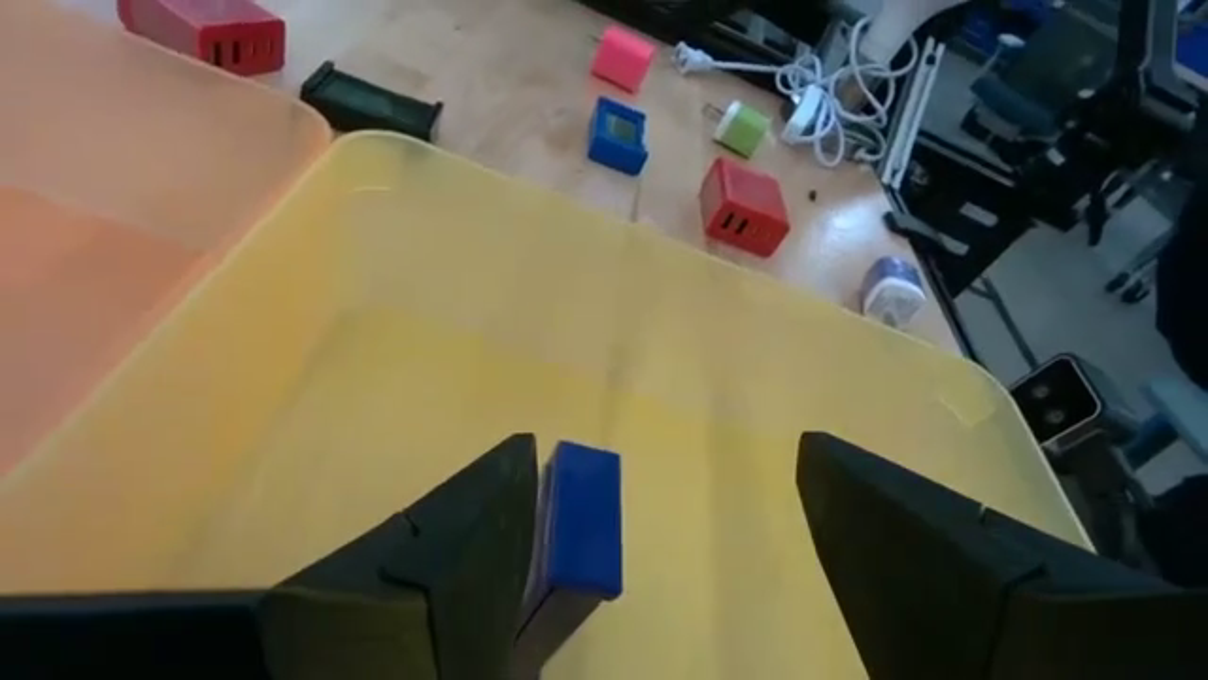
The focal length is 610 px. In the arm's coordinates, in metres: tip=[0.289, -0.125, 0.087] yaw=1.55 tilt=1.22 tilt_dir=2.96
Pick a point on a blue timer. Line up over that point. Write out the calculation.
Blue timer: pixel (578, 524)
Where the gripper would land: (603, 527)
Gap right in the image ~ -0.006 m
Gap up in the image ~ 0.000 m
Image right, in the arm's axes = (cos(yaw), sin(yaw)) = (cos(1.55), sin(1.55)) = (0.021, 1.000)
Image up, in the arm's axes = (-sin(yaw), cos(yaw)) = (-1.000, 0.021)
Move = gap right * image right + gap up * image up = -0.006 * (0.021, 1.000) + 0.000 * (-1.000, 0.021) = (0.000, -0.006) m
New position = tip + move = (0.289, -0.125) + (0.000, -0.006) = (0.289, -0.131) m
Length of the move = sqrt(0.000**2 + (-0.006)**2) = 0.006 m
Lined up to begin with (within 0.02 m)? 0.006 < 0.02, so yes
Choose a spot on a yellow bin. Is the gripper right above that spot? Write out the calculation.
Yellow bin: pixel (757, 408)
Where the gripper would land: (603, 527)
Gap right in the image ~ 0.089 m
Gap up in the image ~ 0.104 m
Image right, in the arm's axes = (cos(yaw), sin(yaw)) = (cos(1.55), sin(1.55)) = (0.021, 1.000)
Image up, in the arm's axes = (-sin(yaw), cos(yaw)) = (-1.000, 0.021)
Move = gap right * image right + gap up * image up = 0.089 * (0.021, 1.000) + 0.104 * (-1.000, 0.021) = (-0.102, 0.091) m
New position = tip + move = (0.289, -0.125) + (-0.102, 0.091) = (0.187, -0.034) m
Length of the move = sqrt((-0.102)**2 + 0.091**2) = 0.137 m
Lined up (within 0.02 m)? 0.137 >= 0.02, so no
